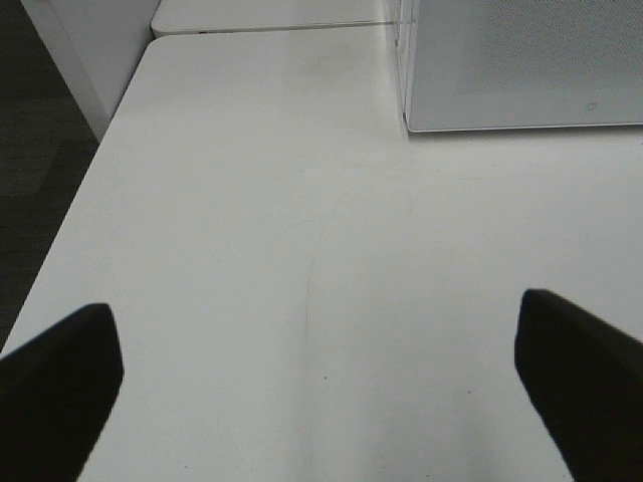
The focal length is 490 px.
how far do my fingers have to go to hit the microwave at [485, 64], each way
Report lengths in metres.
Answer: Right by 0.159 m / up by 0.042 m / forward by 0.379 m
